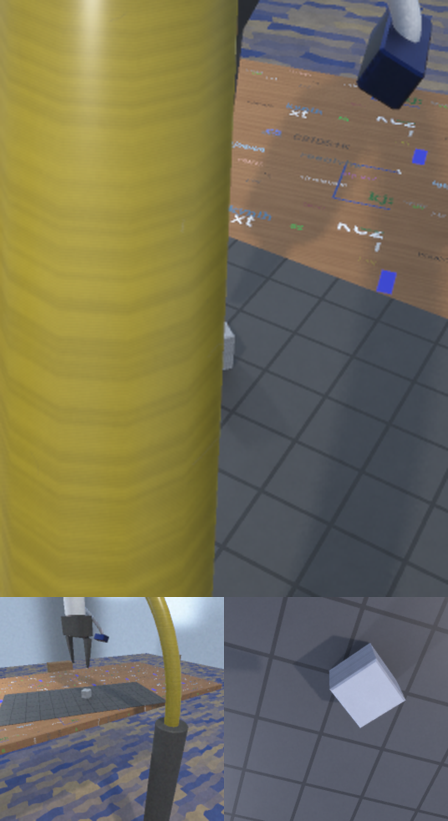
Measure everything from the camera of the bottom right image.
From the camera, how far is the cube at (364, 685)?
Approximately 0.190 m
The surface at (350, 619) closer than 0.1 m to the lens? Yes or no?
No
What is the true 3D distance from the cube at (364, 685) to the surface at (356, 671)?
Approximately 0.009 m
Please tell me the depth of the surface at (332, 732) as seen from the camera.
Approximately 0.238 m
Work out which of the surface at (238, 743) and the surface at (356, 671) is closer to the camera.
The surface at (356, 671)
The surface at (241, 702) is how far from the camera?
Approximately 0.226 m
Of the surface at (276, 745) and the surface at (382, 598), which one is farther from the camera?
The surface at (276, 745)
